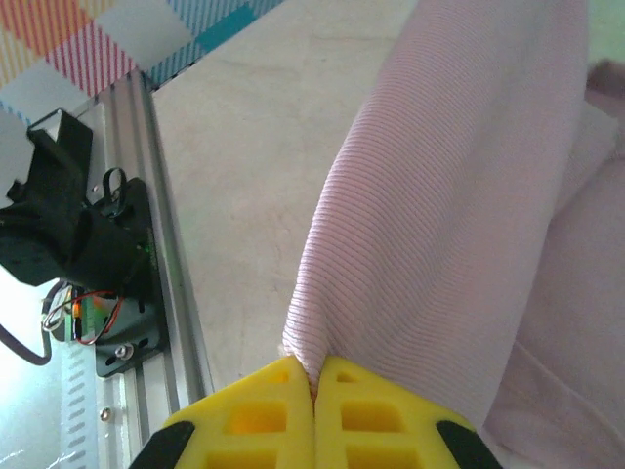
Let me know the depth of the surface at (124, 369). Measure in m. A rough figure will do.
0.32 meters

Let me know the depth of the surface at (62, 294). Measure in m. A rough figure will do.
0.37 meters

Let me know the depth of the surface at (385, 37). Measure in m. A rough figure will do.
0.36 meters

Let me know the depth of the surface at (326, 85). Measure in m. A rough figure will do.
0.36 meters

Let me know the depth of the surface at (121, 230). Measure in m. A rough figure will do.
0.34 meters

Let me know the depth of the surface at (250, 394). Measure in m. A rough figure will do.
0.07 meters

